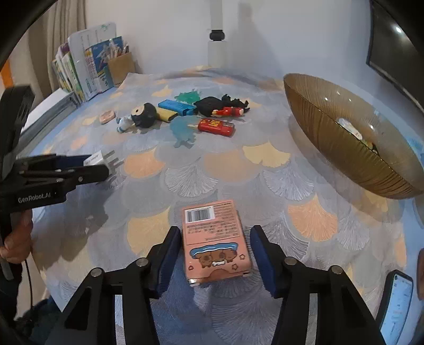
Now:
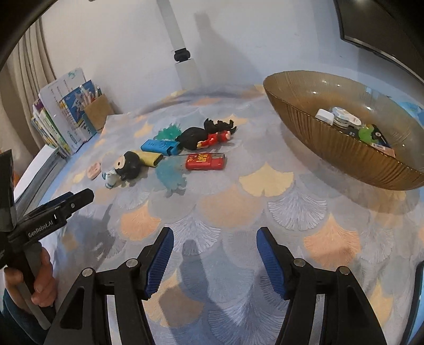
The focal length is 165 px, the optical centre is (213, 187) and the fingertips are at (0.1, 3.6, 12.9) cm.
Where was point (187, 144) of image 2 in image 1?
[203, 110]
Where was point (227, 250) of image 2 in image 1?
[220, 199]
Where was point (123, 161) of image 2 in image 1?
[142, 109]
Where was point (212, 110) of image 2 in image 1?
[231, 89]
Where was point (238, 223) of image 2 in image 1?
[234, 180]
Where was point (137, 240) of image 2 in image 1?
[137, 177]
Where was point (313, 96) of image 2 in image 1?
[324, 102]
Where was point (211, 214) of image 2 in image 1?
[212, 167]
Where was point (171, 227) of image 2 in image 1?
[173, 171]
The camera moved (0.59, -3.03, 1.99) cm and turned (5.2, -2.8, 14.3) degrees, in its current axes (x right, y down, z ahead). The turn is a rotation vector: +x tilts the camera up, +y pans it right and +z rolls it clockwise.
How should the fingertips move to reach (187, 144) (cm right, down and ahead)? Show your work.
Same point in image 1: (203, 110)
Lens distortion: too large to triangulate
Depth ≈ 21.1 cm
Right of the camera ≈ -3.5 cm
Down from the camera ≈ -5.8 cm
Offset = (right, down, depth) − fingertips = (-3.5, -5.8, 21.1) − (0.1, 3.6, 12.9) = (-3.6, -9.4, 8.2) cm
Would closing now pinch that exact spot? no
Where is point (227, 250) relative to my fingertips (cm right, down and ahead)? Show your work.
Same point in image 1: (220, 199)
Lens distortion: too large to triangulate
Depth ≈ 12.6 cm
Right of the camera ≈ 1.1 cm
Down from the camera ≈ 5.1 cm
Offset = (right, down, depth) − fingertips = (1.1, 5.1, 12.6) − (0.1, 3.6, 12.9) = (1.0, 1.5, -0.3) cm
Would closing now pinch that exact spot? maybe
